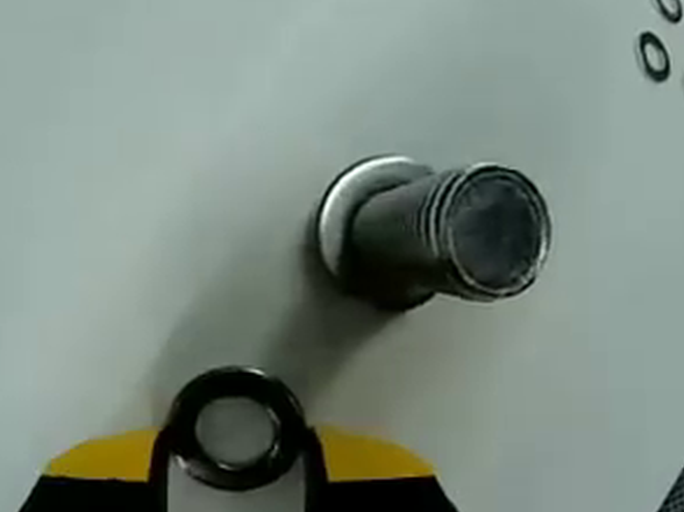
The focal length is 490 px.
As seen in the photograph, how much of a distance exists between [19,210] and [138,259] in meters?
0.04

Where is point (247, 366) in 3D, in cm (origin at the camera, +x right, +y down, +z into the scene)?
(-2.4, 2.9, 12.6)

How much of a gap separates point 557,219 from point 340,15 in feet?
0.29

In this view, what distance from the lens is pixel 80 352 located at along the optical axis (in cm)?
11.8

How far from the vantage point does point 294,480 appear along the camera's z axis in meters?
0.13

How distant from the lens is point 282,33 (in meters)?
0.13

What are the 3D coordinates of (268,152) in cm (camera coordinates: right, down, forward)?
(-1.9, -2.7, 12.6)

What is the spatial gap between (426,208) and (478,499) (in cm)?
11.7

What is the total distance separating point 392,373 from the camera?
134 mm

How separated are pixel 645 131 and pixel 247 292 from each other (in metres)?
0.15

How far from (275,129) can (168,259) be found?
0.04 m

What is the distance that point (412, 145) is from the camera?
5.24 inches

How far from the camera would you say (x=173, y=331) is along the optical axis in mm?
123

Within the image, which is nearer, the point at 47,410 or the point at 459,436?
the point at 47,410

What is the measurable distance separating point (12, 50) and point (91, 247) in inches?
2.59

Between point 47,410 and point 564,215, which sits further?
point 564,215

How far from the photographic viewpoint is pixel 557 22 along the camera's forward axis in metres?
0.14

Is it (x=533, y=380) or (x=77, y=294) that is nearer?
(x=77, y=294)

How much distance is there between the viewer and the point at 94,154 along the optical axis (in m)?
0.12

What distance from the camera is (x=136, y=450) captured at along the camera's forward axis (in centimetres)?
9.3

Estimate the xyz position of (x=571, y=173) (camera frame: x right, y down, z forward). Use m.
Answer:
(0.074, -0.024, 0.143)
